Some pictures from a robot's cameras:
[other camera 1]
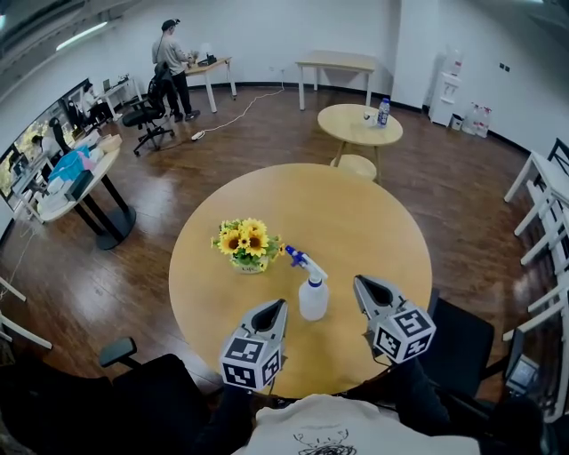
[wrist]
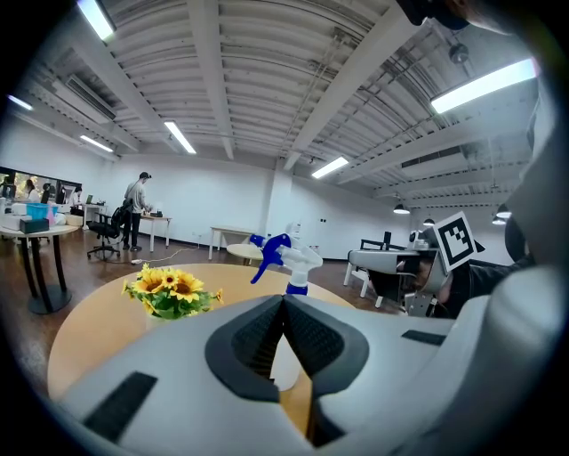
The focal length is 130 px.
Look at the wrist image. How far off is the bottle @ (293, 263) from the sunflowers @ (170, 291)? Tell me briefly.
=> 0.26 meters
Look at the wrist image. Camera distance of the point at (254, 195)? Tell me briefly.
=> Depth: 4.00 meters.
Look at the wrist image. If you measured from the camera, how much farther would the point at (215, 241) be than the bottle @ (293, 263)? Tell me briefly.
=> Close to 3.48 meters.
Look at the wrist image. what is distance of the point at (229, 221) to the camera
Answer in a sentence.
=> That's 3.84 meters.
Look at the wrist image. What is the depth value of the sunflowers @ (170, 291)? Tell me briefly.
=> Close to 0.21 meters.
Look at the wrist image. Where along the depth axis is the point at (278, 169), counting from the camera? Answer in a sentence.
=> I'd say 3.99 meters.
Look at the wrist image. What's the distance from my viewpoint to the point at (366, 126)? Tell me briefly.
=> 2.09 meters, roughly.
